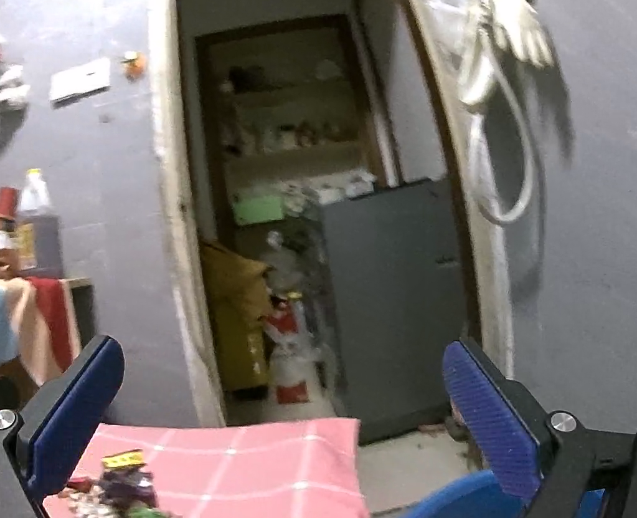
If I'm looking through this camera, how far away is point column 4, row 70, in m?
0.722

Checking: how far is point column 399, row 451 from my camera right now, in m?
1.172

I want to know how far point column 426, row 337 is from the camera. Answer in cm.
123.0

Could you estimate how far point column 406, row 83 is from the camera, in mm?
1544

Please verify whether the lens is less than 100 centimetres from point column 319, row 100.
no

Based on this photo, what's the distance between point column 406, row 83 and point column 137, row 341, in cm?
146.7

